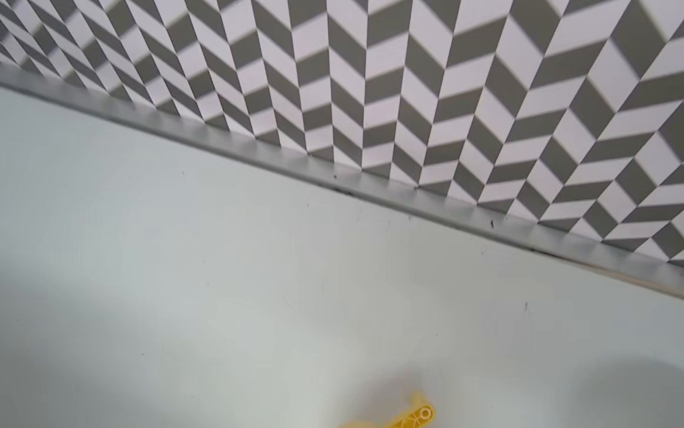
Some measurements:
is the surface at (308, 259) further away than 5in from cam Yes
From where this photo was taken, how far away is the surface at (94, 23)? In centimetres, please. 30.6cm
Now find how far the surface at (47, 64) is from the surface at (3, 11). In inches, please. 1.7in
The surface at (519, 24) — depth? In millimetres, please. 228mm
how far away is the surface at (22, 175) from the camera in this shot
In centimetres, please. 32.0cm
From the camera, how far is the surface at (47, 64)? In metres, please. 0.357m
